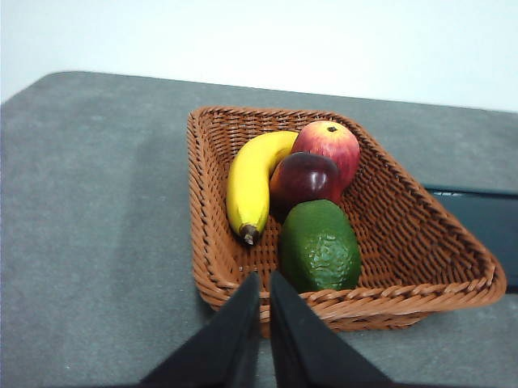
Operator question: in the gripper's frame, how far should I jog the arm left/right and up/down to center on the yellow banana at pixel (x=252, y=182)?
Left 0.5in and down 1.3in.
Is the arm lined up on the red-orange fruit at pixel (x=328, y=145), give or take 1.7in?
No.
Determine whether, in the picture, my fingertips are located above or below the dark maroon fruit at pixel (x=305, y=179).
Below.
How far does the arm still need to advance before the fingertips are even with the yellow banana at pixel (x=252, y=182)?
8.0in.
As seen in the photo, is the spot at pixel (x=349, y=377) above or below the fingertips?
Below.
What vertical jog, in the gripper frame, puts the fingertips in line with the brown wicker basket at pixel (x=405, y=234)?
Down 2.8in.
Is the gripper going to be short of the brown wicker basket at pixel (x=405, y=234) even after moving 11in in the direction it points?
No.
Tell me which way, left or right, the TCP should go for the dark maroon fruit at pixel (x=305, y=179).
Right.
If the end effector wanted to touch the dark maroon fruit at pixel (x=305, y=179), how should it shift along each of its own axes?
Right 1.3in, down 1.0in and forward 7.6in.
